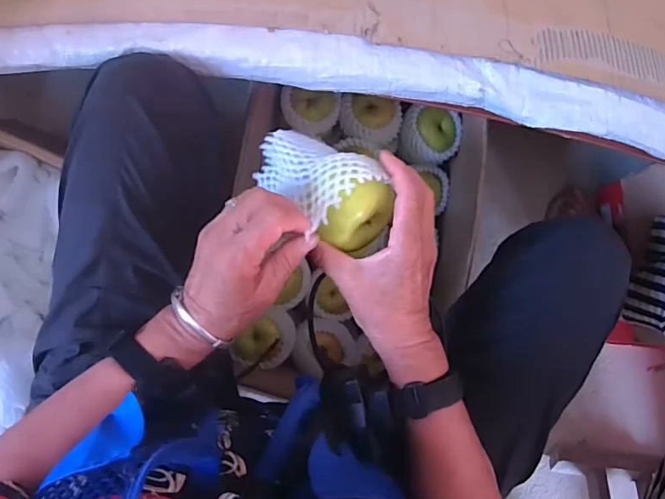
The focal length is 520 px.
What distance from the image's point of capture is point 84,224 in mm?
373

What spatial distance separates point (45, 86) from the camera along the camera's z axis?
0.829 m

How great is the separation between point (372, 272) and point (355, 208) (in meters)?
0.047

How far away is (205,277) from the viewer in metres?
0.342

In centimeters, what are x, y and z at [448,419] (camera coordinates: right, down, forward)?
(9.0, 12.5, 37.1)

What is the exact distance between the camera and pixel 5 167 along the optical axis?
0.559 meters

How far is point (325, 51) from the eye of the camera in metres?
0.418

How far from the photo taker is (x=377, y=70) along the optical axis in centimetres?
42.1

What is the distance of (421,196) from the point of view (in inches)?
14.87

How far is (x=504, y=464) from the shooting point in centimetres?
40.1

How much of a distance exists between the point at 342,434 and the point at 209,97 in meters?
0.303

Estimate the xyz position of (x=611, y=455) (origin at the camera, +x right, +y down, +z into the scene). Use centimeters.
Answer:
(51.6, 35.7, 78.9)

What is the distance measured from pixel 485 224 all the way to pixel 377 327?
1.665 feet

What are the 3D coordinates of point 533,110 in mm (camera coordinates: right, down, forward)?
(180, -119, 424)

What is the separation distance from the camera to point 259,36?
0.414 metres

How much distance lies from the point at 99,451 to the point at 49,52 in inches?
13.90
